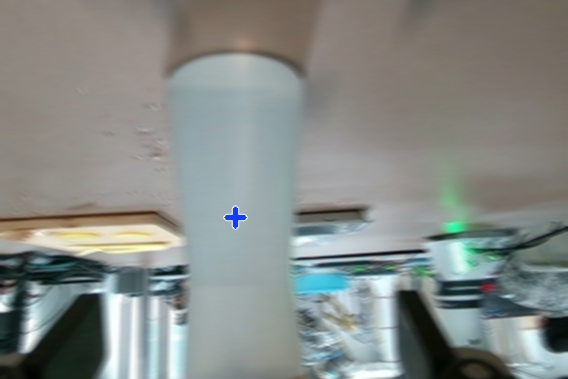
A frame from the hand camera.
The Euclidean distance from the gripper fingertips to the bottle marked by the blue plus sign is 4.9 cm.
